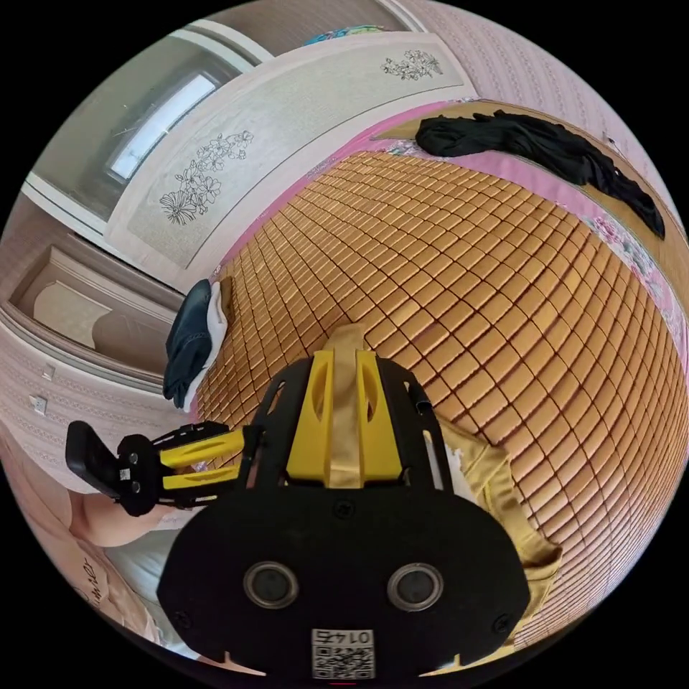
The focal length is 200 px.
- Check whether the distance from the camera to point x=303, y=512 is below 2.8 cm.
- No
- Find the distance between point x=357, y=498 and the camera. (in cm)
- ~4.7 cm
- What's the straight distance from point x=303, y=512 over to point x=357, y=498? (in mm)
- ~15 mm
